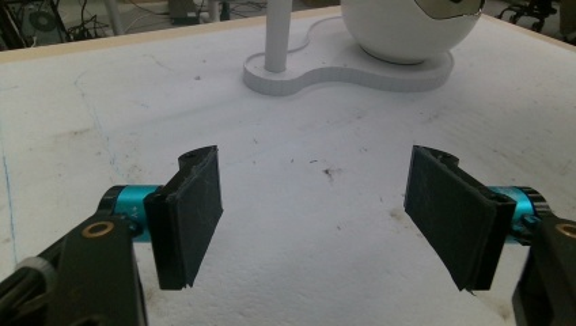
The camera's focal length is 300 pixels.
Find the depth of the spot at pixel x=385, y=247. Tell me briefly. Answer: 16.7 centimetres from the camera.
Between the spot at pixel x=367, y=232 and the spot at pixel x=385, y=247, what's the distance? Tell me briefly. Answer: Straight line: 1.3 centimetres.
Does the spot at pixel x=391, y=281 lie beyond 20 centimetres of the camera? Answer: no
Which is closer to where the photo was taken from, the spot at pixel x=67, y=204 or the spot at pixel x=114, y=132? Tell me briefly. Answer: the spot at pixel x=67, y=204
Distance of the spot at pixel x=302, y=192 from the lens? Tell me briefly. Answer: 19.0 centimetres, roughly.
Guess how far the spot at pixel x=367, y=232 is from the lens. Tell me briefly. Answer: Looks like 17.3 centimetres.
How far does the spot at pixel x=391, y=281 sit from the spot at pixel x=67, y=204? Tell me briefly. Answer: Around 18.4 centimetres.
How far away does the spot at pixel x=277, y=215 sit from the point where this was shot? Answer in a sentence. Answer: It's roughly 17.5 centimetres from the lens.
